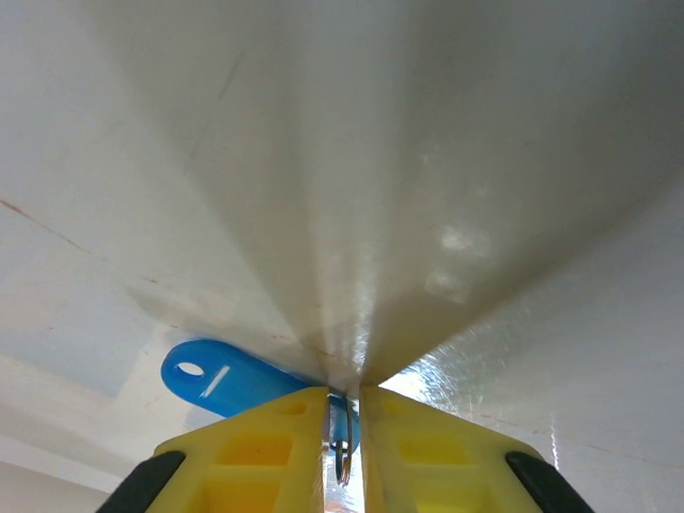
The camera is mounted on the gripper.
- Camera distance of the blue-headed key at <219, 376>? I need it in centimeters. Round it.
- 9 cm
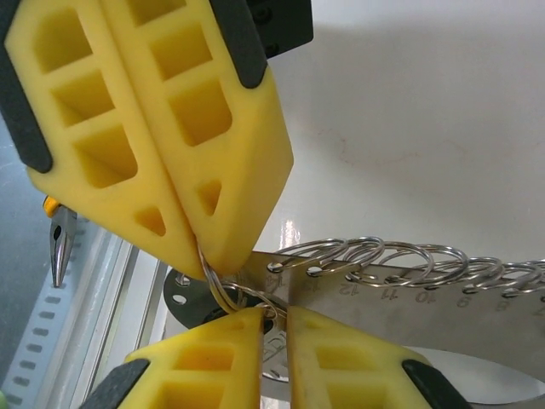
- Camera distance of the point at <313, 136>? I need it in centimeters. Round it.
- 22 cm
